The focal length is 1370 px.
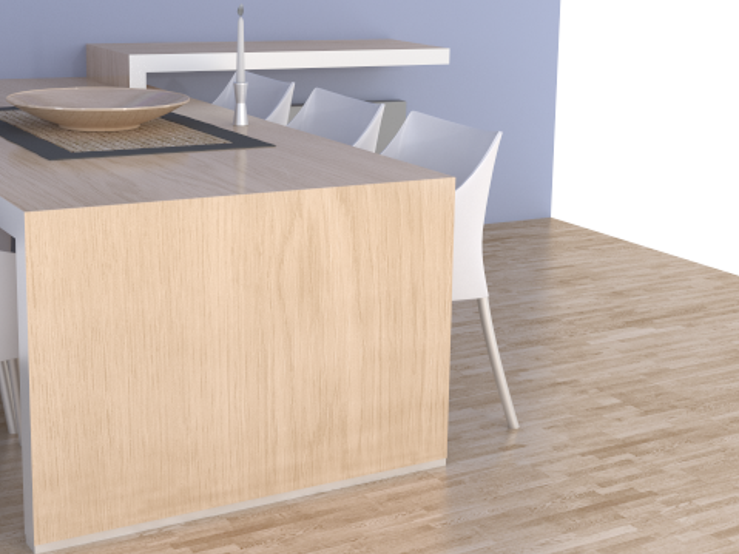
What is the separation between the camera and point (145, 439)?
297 cm

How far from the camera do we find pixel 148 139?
144 inches

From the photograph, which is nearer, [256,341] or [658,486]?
[256,341]

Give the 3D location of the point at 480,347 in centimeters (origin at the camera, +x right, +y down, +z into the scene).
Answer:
(35, 22, 433)

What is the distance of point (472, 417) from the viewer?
3.71 m

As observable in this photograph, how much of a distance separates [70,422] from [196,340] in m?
0.31

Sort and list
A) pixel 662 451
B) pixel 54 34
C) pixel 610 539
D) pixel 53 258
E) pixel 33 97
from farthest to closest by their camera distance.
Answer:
pixel 54 34 > pixel 33 97 > pixel 662 451 > pixel 610 539 > pixel 53 258

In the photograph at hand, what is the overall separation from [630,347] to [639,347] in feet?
0.10

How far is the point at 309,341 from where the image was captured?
3.11 meters

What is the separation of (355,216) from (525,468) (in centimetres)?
78

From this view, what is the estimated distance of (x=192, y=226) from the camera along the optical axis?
2906 millimetres

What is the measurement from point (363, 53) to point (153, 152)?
6.06 feet

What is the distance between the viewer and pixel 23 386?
2.85 m

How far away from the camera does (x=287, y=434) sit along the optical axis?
314cm

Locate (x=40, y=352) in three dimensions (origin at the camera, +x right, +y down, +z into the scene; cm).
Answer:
(-66, 15, 281)

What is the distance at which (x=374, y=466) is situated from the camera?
3.27 m

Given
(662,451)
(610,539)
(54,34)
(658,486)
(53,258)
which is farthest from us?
(54,34)

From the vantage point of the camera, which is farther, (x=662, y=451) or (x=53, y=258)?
(x=662, y=451)

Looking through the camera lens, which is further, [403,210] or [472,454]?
[472,454]

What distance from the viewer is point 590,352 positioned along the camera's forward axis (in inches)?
169

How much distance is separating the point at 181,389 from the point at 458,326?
173cm

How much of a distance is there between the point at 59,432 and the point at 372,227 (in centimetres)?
81

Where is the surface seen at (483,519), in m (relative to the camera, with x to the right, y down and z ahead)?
(0.26, 0.54, 3.08)
